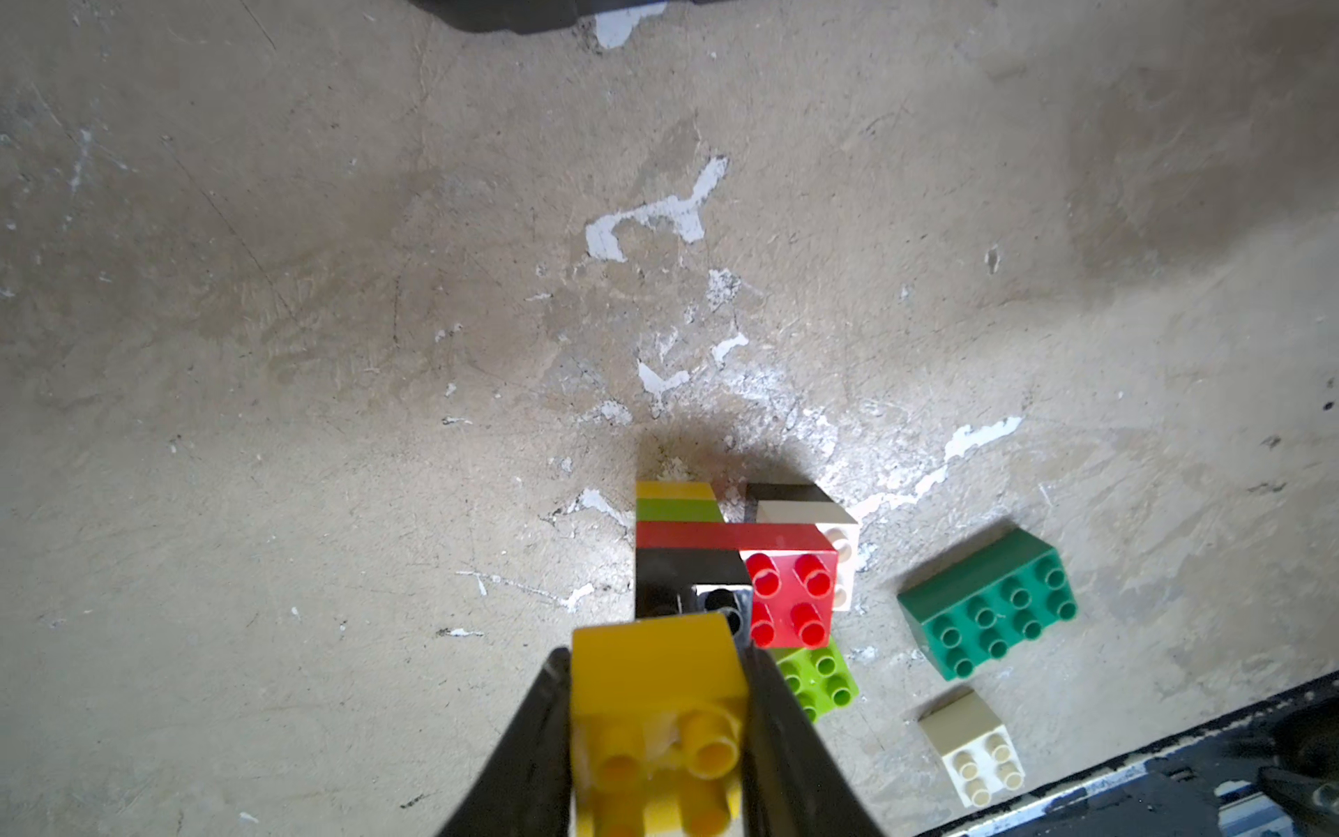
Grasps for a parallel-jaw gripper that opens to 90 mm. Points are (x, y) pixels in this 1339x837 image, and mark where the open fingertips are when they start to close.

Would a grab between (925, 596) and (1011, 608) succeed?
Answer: No

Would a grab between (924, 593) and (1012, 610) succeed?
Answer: No

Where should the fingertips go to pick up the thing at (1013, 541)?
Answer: [[908, 660], [1047, 532]]

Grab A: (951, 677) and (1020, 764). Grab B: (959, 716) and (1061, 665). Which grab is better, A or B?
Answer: A

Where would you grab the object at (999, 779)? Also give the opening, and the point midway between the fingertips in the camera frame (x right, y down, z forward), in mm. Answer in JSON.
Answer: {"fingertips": [[914, 767], [1012, 711]], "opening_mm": 53, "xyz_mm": [144, 148, 225]}

